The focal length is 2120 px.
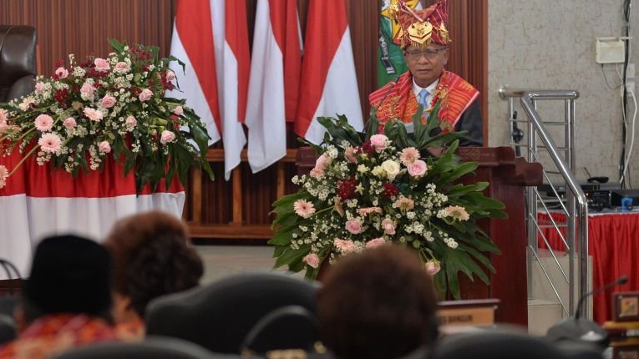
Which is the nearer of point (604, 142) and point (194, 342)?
point (194, 342)

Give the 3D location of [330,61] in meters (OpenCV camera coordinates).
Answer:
(0.08, -0.91, 16.39)

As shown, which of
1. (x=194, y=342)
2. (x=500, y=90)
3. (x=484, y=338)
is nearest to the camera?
(x=484, y=338)

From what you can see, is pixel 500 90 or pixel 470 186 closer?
pixel 470 186

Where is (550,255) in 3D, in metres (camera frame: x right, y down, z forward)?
(1.47, 0.48, 13.47)

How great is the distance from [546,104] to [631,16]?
3.51 feet

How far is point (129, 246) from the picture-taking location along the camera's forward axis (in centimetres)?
475

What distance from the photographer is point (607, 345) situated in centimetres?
537

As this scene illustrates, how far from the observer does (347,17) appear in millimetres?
16846

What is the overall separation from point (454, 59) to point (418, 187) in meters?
7.84

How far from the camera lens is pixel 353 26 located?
1689 centimetres

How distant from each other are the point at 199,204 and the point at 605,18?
3.61m

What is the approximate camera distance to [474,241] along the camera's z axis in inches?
354

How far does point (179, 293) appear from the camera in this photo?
4776mm

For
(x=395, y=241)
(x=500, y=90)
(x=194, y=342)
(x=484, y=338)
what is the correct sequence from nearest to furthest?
(x=484, y=338) → (x=194, y=342) → (x=395, y=241) → (x=500, y=90)

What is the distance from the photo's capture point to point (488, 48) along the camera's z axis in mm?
16818

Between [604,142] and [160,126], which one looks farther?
[604,142]

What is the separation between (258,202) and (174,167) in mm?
6563

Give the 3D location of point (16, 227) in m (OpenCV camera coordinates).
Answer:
(-1.44, 0.23, 10.11)

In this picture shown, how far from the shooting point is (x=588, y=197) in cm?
1484

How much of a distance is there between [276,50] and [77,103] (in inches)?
257

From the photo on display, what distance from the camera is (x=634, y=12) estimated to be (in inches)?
680

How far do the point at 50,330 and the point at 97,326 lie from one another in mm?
86
